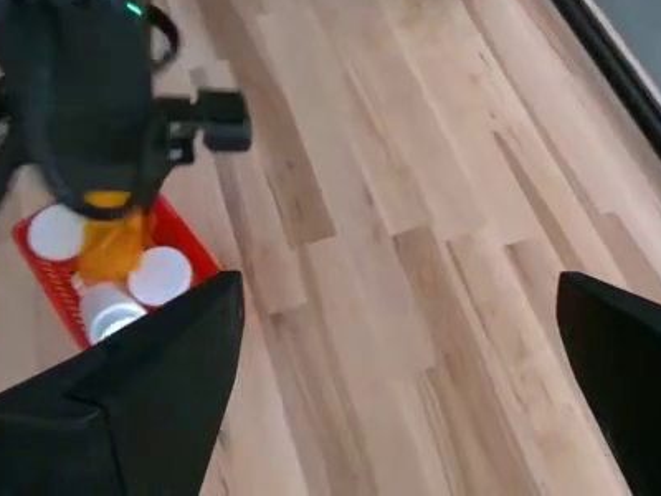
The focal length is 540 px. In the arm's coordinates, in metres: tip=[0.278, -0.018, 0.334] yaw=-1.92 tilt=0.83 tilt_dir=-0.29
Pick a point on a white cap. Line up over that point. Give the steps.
White cap: pixel (159, 280)
Going straight down, the gripper lands at: (397, 423)
Offset right in the image ~ -0.173 m
Offset up in the image ~ 0.091 m
Image right, in the arm's axes = (cos(yaw), sin(yaw)) = (cos(-1.92), sin(-1.92)) = (-0.342, -0.940)
Image up, in the arm's axes = (-sin(yaw), cos(yaw)) = (0.940, -0.342)
Move = offset right * image right + offset up * image up = -0.173 * (-0.342, -0.940) + 0.091 * (0.940, -0.342) = (0.145, 0.131) m
Goal = tip + move = (0.278, -0.018) + (0.145, 0.131) = (0.423, 0.113) m
Length of the move = sqrt(0.145**2 + 0.131**2) = 0.195 m
Lined up already (within 0.02 m)? 0.195 >= 0.02, so no
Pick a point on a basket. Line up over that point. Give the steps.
Basket: pixel (53, 273)
Going straight down, the gripper lands at: (397, 423)
Offset right in the image ~ -0.263 m
Offset up in the image ~ 0.101 m
Image right, in the arm's axes = (cos(yaw), sin(yaw)) = (cos(-1.92), sin(-1.92)) = (-0.342, -0.940)
Image up, in the arm's axes = (-sin(yaw), cos(yaw)) = (0.940, -0.342)
Move = offset right * image right + offset up * image up = -0.263 * (-0.342, -0.940) + 0.101 * (0.940, -0.342) = (0.185, 0.213) m
Goal = tip + move = (0.278, -0.018) + (0.185, 0.213) = (0.463, 0.195) m
Length of the move = sqrt(0.185**2 + 0.213**2) = 0.282 m
Lined up already (within 0.02 m)? 0.282 >= 0.02, so no
